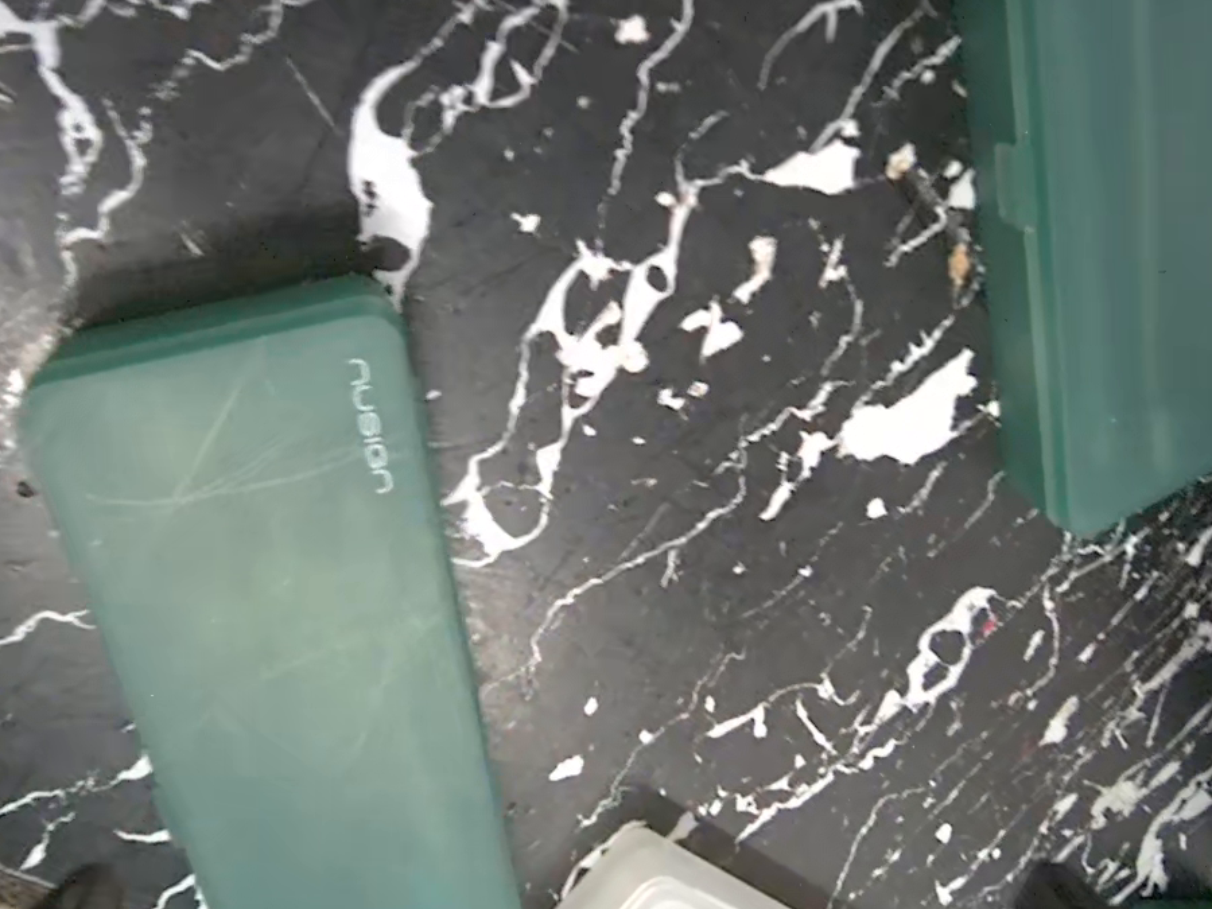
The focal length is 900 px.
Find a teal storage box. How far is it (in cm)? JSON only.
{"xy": [221, 434], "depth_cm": 16.1}
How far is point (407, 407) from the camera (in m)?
0.172
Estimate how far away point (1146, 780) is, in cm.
34.5
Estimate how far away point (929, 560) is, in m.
0.266
